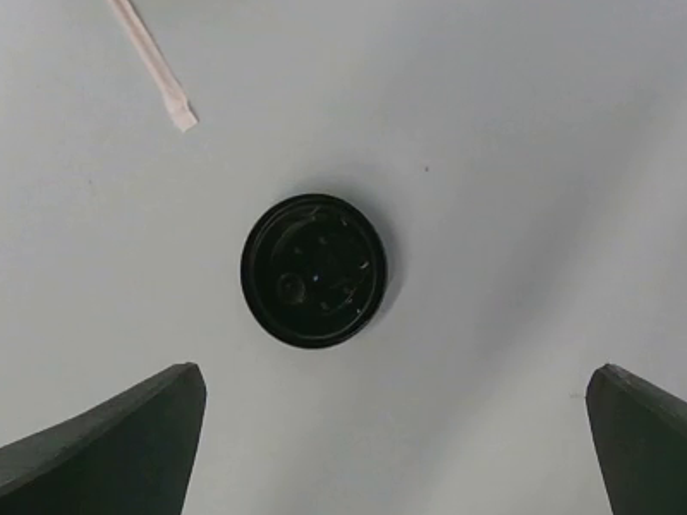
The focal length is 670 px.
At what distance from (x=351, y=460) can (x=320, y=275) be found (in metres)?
0.114

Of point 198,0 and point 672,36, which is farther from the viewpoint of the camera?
point 198,0

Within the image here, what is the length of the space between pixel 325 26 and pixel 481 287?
0.617 feet

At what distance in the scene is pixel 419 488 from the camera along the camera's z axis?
0.392m

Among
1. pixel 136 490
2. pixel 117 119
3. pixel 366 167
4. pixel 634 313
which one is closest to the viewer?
pixel 136 490

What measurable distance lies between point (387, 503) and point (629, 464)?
0.300m

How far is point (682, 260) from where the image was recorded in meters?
0.362

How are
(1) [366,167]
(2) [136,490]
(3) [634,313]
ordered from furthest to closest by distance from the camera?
1. (1) [366,167]
2. (3) [634,313]
3. (2) [136,490]

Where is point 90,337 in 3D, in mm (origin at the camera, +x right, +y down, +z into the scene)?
(-167, 53, 455)

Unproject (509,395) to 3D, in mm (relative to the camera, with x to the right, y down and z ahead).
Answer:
(97, 81, 382)

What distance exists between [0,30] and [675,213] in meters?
0.457

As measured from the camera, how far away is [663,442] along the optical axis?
0.333 ft

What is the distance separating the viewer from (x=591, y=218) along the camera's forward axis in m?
0.376

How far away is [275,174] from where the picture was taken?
0.428 meters

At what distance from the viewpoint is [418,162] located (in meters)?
0.405

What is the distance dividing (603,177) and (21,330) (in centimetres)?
39.0

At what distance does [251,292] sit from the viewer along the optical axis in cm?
40.9

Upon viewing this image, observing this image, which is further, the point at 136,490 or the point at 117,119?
the point at 117,119

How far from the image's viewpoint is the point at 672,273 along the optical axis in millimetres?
363

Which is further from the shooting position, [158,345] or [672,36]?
[158,345]

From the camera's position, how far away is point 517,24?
39.5 centimetres

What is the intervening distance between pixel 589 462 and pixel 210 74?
1.094 feet

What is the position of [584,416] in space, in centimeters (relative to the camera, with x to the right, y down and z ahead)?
(13.8, 9.1, 37.0)
